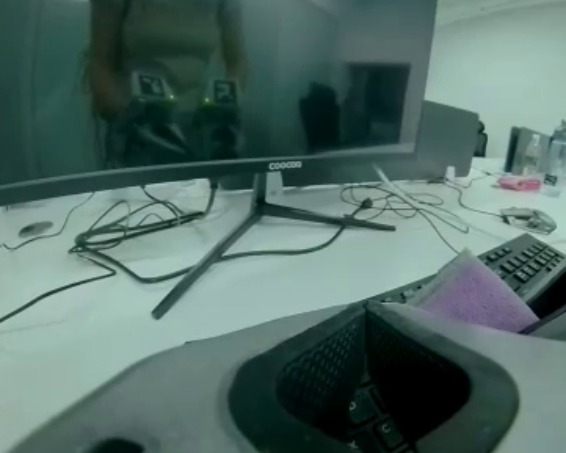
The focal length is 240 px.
> Are the camera and the point at (x=400, y=344) separated by more than 100 millimeters? Format: JSON
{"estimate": false}
> Estimate how far from the lens the point at (x=289, y=77) is. (Unit: mm) A rough figure will do. Format: JSON
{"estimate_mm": 245}
> Compare the depth of the point at (x=392, y=97) and the point at (x=308, y=386). Which is farther? Format: JSON
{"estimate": "point at (x=392, y=97)"}
> Depth of the point at (x=328, y=71) from the viewer? (Unit: mm) A rough figure will do. Format: JSON
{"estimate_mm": 262}
> Measure the point at (x=400, y=344) to the point at (x=519, y=86), straight line. (Unit: mm) A rough figure will do. Format: JSON
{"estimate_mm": 3505}
> camera to the point at (x=519, y=86) distance pls
(Unit: mm) A rough figure will do. Format: JSON
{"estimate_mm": 1579}
> please estimate depth for the point at (x=341, y=113)
(Unit: mm) A rough figure will do. Format: JSON
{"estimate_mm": 299}
